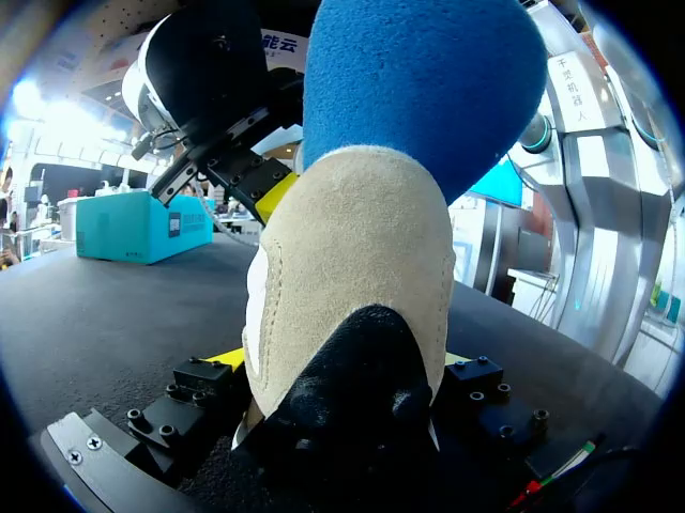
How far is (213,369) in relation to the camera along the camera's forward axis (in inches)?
2.52

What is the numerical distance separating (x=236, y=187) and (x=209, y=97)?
2.42 inches

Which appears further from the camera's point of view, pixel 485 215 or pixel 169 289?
pixel 485 215

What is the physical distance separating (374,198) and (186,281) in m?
0.324

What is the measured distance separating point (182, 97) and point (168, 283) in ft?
0.889

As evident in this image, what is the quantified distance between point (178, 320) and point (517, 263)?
225.1cm

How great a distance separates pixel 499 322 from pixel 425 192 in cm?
28.4

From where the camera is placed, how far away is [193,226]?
0.500 m

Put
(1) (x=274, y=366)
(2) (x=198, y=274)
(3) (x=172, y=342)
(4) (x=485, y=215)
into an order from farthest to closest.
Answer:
1. (4) (x=485, y=215)
2. (2) (x=198, y=274)
3. (3) (x=172, y=342)
4. (1) (x=274, y=366)

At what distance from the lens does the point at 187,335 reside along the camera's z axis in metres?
0.154

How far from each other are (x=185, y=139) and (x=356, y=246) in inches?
4.39

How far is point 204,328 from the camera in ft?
0.563

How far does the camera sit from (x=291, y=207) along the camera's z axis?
0.062 metres

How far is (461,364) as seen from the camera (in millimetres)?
70

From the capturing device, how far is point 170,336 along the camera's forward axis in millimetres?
145

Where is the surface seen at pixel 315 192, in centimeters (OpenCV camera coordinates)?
(-0.7, -1.9, 6.0)

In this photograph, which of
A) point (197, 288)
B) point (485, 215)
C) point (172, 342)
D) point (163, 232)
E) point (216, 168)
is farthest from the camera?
point (485, 215)

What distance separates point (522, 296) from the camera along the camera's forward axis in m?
0.882

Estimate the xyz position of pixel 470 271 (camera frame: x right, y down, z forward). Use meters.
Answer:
(1.311, 0.102, 2.017)

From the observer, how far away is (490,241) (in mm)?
1702

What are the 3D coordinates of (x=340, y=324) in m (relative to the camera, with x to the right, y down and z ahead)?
(0.000, 0.015, 0.053)

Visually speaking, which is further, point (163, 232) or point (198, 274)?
point (163, 232)

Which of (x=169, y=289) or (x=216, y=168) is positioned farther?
(x=169, y=289)
